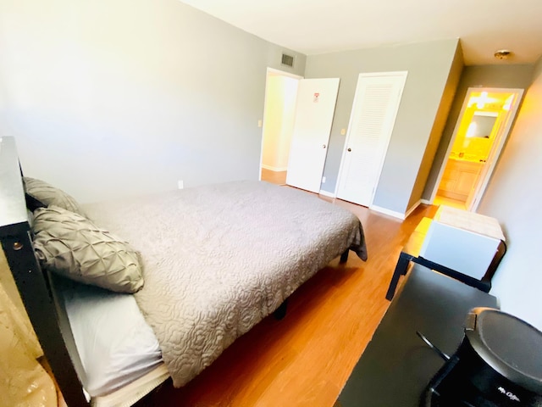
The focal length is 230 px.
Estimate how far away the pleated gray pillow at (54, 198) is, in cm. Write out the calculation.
Opposite edges: (24, 184), (85, 215)
Actual size ≈ 35.7 cm
Size in pixels = √((85 − 24)² + (215 − 184)²) = 68 px
Distance = focal length × actual size ÷ size in pixels = 230 × 35.7 ÷ 68 = 120.8 cm
